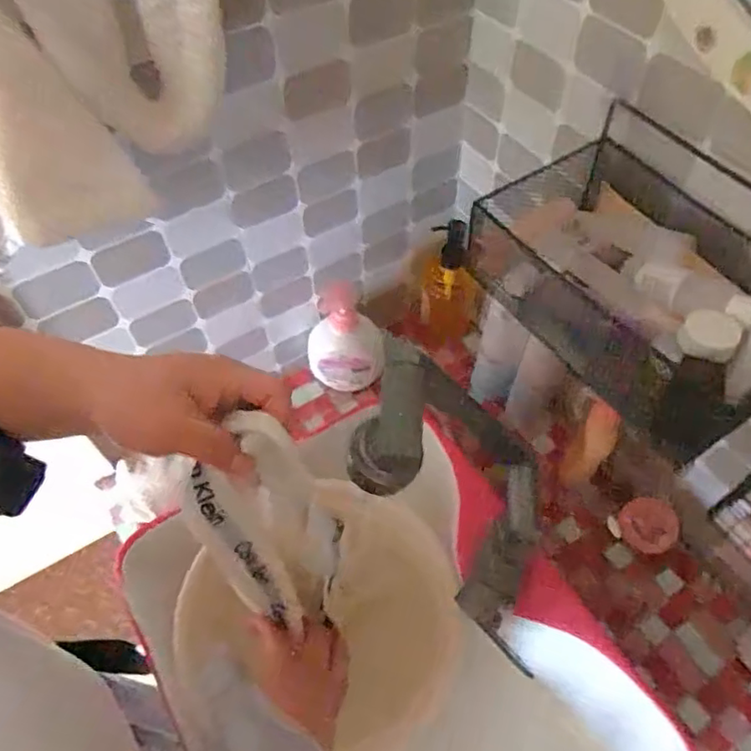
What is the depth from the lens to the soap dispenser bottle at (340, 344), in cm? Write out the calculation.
Opposite edges: (345, 282), (345, 393)
True size across the view ~ 14.9 cm
Size in pixels = 393 - 282 = 111 px
Focal length ~ 600 px
Distance from the camera = focal length * true size / size in pixels = 600 * 14.9 / 111 = 80.5 cm
